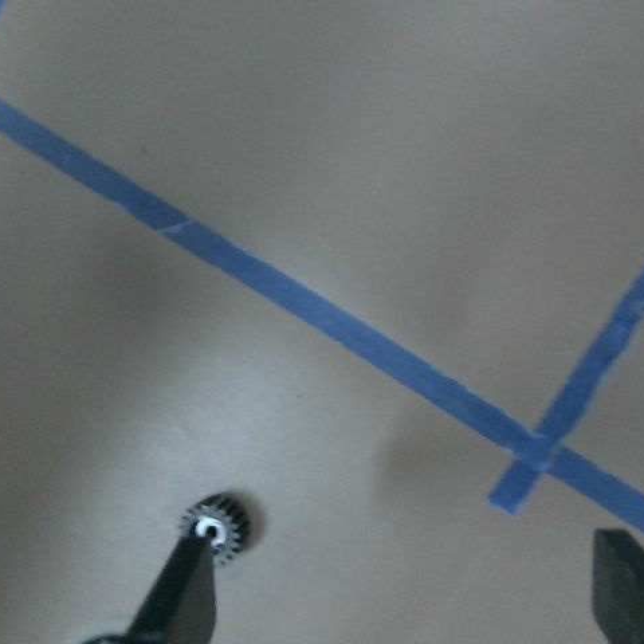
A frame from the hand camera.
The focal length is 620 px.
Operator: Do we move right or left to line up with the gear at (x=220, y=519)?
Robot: Left.
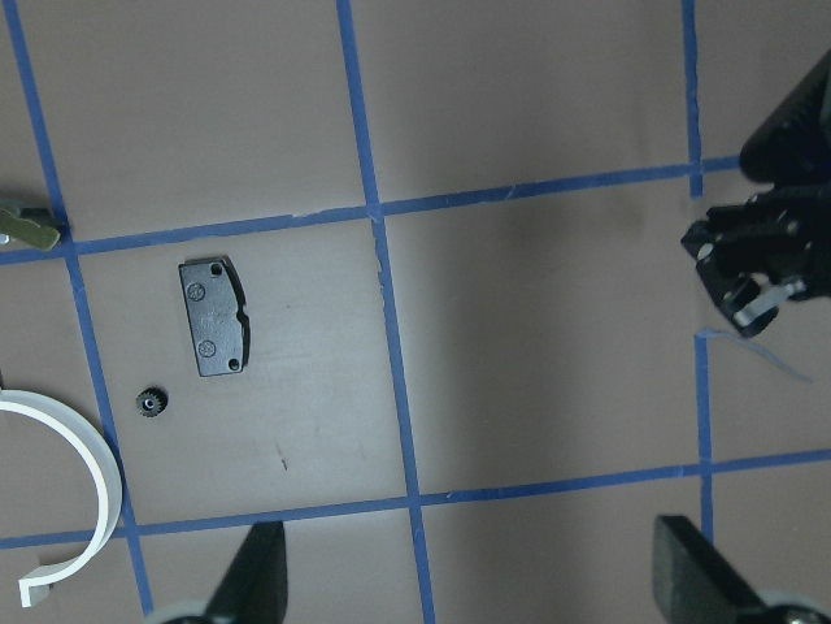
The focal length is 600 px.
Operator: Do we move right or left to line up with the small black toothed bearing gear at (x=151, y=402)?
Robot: Left.
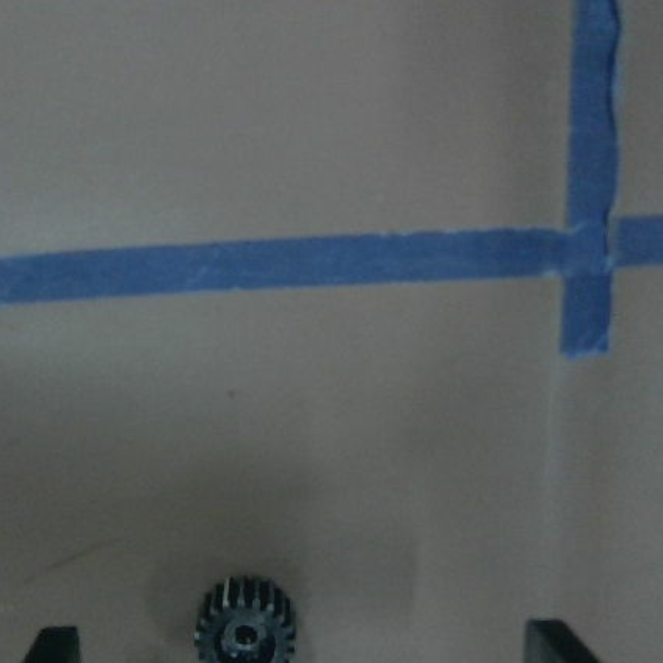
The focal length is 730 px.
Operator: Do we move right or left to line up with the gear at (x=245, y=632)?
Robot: Left.
